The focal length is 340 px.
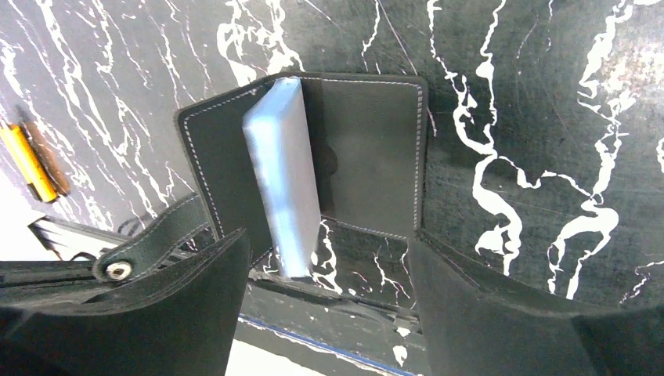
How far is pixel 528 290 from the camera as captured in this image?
83 millimetres

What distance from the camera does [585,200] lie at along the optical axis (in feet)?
0.525

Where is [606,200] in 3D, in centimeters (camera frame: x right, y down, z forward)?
(12.7, 0.4, 15.6)

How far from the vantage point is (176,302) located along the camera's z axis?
0.256 feet

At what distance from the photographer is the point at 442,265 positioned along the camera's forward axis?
100 mm

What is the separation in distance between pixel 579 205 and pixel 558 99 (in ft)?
0.179

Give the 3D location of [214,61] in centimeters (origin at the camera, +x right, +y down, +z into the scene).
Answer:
(-7.7, -8.5, 22.0)

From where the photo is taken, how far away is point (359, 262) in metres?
0.258

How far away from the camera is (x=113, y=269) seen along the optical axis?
14.3cm

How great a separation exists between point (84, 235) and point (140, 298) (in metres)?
0.573

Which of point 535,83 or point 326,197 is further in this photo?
point 326,197

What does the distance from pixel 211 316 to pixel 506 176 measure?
0.492ft

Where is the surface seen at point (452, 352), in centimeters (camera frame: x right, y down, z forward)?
(3.3, 4.4, 9.2)

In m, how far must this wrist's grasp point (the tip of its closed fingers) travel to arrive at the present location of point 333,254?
0.122

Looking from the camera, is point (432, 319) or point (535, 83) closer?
point (432, 319)

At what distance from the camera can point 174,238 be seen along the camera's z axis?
0.166 m

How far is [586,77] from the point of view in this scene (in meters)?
0.135

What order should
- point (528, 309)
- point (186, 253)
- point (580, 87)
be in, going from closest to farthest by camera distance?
point (528, 309) < point (580, 87) < point (186, 253)

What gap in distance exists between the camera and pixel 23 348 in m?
0.044

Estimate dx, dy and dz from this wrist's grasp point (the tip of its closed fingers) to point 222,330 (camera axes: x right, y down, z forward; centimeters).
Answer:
(-3.3, 2.6, -4.1)

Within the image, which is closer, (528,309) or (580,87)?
(528,309)

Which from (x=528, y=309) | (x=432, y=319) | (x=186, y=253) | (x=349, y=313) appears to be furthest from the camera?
(x=186, y=253)

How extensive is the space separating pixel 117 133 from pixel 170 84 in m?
0.112

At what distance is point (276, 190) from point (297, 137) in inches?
1.29

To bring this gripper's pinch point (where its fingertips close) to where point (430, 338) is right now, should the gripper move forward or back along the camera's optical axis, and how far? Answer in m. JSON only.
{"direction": "back", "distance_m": 0.035}

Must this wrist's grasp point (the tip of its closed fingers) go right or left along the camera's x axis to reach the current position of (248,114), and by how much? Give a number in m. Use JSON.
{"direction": "left", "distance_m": 0.036}

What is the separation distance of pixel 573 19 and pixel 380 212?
0.134 meters
